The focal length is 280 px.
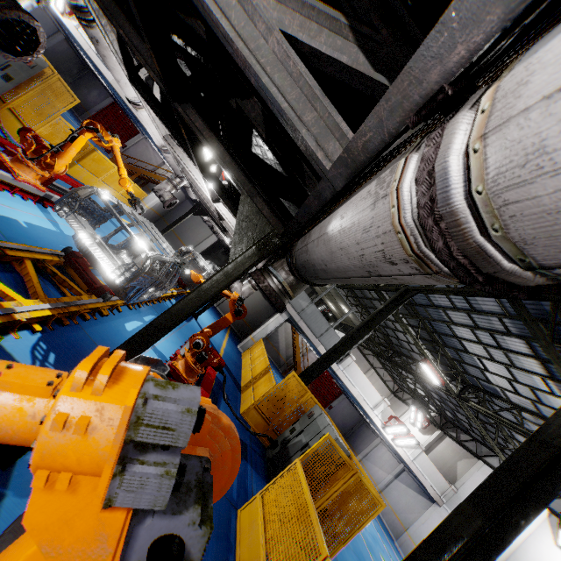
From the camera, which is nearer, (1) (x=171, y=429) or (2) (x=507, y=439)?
(1) (x=171, y=429)

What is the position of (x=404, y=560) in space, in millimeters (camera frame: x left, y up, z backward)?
(-1688, -3810, -3816)

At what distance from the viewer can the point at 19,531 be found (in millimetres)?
2049

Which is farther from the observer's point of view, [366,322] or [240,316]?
[366,322]

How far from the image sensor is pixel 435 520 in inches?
717

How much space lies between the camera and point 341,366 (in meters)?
17.8

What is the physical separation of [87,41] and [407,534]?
36.4 m

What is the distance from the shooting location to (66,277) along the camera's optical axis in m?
5.39

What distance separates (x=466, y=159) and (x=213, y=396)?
29.1ft

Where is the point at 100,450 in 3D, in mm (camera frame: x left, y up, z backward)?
(365, -344, -568)

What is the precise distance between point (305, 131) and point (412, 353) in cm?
2225

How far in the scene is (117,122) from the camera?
91.2ft

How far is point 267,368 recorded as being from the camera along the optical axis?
37.8ft

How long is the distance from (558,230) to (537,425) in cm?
1768

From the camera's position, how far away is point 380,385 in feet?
102

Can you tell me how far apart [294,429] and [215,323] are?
4745 millimetres

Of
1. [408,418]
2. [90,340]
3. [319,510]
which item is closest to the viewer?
[90,340]

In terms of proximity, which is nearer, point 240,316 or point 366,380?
point 240,316

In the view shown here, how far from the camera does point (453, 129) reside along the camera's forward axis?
0.62 metres

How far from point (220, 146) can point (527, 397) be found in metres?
15.5

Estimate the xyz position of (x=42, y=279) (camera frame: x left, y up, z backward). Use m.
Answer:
(4.26, 0.02, -5.02)

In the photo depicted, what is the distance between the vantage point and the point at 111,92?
70.9ft

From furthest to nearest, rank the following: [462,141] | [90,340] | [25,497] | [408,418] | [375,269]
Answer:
[408,418] > [90,340] > [25,497] > [375,269] > [462,141]
